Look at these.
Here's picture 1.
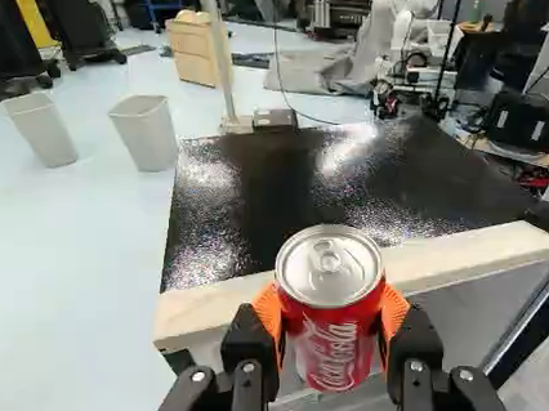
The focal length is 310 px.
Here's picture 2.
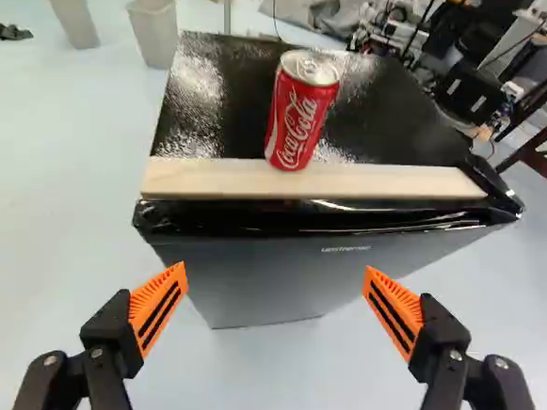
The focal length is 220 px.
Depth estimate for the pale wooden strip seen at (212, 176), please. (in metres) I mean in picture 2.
0.26 metres
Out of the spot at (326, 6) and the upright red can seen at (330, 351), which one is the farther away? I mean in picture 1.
The spot at (326, 6)
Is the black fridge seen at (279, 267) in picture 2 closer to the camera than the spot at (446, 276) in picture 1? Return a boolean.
False
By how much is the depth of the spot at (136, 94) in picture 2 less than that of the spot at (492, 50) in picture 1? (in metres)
0.60 metres
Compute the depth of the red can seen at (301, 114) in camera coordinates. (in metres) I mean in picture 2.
0.21 metres
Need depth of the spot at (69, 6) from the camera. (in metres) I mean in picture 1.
4.07 metres
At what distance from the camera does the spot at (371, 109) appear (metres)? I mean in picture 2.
0.38 metres
